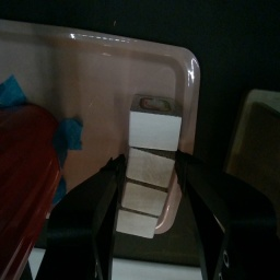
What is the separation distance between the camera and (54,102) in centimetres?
15.9

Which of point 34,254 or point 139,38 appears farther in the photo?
point 34,254

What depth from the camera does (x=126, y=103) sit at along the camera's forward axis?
15.7 centimetres

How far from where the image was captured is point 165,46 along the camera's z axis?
13.3 cm

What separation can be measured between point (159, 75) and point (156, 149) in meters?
0.050

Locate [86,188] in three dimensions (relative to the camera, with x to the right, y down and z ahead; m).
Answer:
(-0.028, 0.020, 0.091)

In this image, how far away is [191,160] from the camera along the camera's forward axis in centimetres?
12.0

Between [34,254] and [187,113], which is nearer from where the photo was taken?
[187,113]

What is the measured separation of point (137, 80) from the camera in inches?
5.91

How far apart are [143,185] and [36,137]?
87 millimetres

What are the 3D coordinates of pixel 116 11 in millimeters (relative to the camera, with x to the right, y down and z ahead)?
(-19, -76, 136)

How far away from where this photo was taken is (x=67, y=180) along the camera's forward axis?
0.611ft

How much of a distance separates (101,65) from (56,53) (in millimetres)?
39

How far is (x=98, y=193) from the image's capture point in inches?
3.43

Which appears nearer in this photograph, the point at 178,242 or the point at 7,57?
the point at 7,57

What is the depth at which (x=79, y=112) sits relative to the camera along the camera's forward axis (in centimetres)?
16.1

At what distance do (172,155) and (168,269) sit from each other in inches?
6.11
